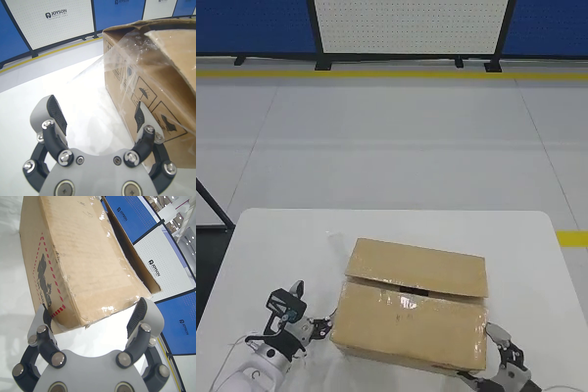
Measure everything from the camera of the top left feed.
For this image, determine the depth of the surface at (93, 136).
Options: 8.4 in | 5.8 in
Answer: 8.4 in
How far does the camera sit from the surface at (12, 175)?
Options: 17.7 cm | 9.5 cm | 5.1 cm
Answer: 17.7 cm
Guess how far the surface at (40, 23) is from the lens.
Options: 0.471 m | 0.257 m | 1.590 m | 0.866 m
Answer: 1.590 m
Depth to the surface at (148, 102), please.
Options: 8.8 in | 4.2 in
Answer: 4.2 in
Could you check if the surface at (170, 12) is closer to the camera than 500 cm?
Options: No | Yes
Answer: Yes
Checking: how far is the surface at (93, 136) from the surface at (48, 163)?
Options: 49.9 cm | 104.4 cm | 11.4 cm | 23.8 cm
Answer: 11.4 cm
